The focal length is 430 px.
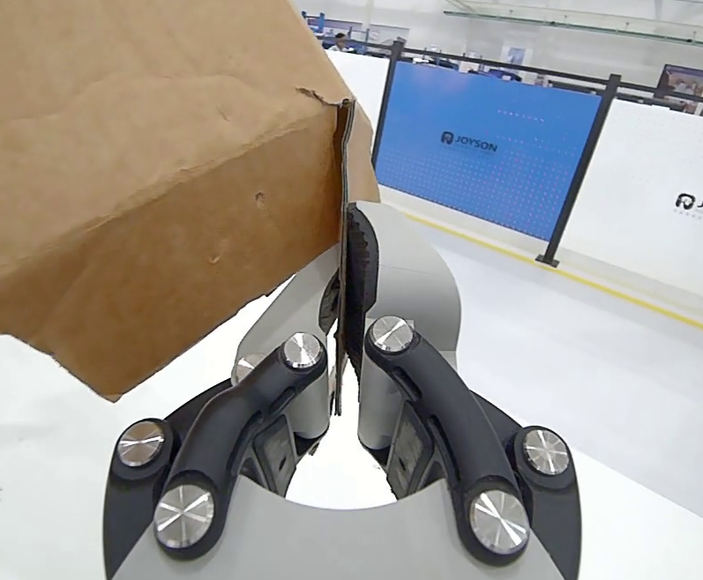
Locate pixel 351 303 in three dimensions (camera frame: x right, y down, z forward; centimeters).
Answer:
(-0.1, 0.4, 11.7)

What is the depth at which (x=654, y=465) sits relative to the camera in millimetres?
1402

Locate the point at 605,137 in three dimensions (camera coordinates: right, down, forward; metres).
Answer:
(1.511, -0.894, 2.327)

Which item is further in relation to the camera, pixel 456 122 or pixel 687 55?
pixel 687 55

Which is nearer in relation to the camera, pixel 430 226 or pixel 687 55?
pixel 430 226

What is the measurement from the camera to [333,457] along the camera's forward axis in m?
0.36

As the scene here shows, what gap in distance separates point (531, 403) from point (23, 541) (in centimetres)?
158.9

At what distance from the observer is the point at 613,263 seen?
258.9cm

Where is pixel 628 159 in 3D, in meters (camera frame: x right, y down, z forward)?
(1.631, -0.754, 2.308)

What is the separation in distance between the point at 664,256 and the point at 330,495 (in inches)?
111.24

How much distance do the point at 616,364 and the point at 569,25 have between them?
3.97 meters

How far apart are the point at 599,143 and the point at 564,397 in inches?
63.83

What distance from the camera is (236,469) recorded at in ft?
0.24

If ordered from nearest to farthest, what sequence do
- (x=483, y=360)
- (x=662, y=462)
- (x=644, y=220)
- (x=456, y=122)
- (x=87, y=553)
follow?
(x=87, y=553)
(x=662, y=462)
(x=483, y=360)
(x=644, y=220)
(x=456, y=122)

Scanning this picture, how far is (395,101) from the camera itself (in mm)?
2992

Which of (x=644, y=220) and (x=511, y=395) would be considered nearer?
(x=511, y=395)

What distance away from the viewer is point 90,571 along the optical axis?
0.27 metres

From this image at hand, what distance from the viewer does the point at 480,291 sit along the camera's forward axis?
2284mm

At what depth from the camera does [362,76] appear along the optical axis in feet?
10.05

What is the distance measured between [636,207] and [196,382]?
276.9 centimetres

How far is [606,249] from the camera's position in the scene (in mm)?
2572

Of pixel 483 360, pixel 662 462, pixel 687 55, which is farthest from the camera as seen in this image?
pixel 687 55

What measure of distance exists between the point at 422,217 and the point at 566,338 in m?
1.42
